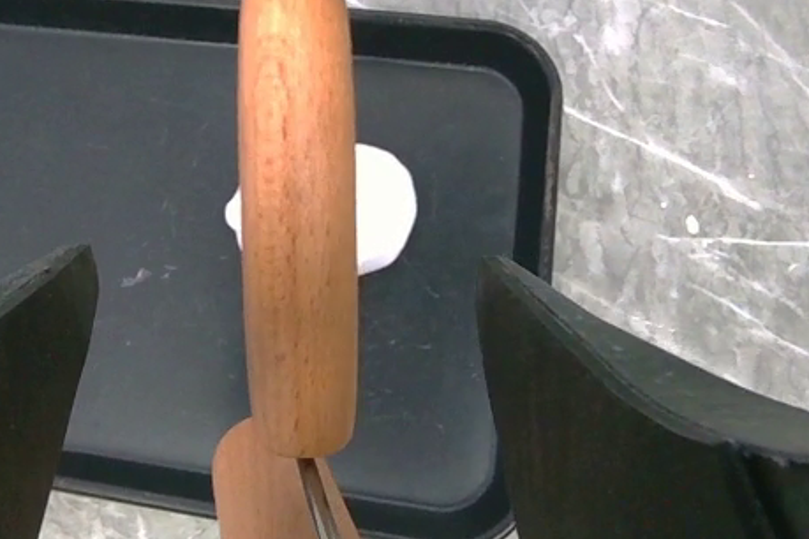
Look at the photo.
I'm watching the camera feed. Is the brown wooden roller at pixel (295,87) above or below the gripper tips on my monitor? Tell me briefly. The brown wooden roller at pixel (295,87) appears above the gripper tips in the image.
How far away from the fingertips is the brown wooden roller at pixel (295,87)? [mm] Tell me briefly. 36mm away.
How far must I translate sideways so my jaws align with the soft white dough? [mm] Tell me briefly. Should be 36mm right.
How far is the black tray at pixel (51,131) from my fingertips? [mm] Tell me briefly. 288mm in a straight line.
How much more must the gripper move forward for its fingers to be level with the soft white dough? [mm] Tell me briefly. Roughly 150mm.
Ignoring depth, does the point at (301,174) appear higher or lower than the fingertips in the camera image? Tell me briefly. In the camera image, the point at (301,174) appears higher than the fingertips.
